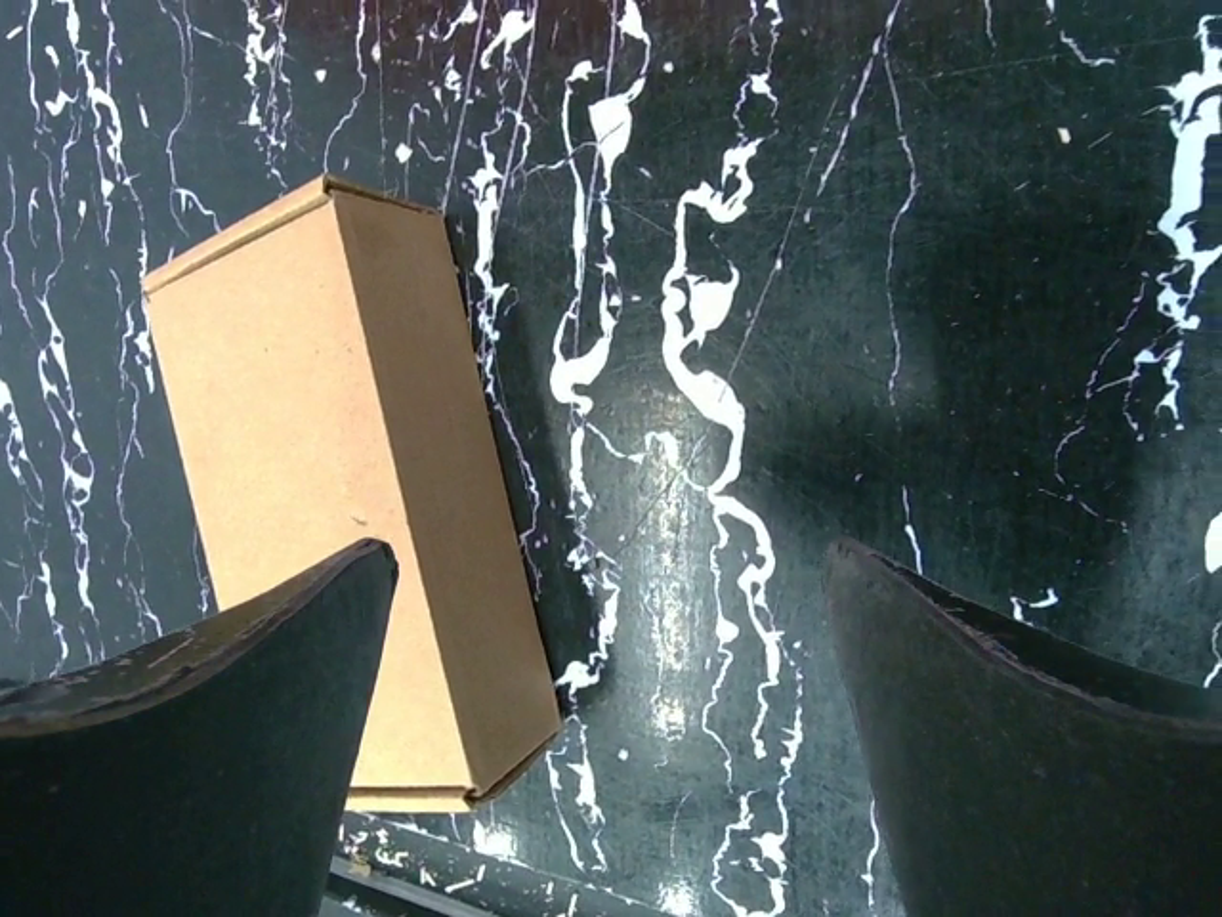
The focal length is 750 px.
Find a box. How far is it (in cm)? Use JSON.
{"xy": [312, 335], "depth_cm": 21.6}
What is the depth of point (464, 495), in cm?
23.4
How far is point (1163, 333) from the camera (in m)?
0.17
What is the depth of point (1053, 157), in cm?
17.6
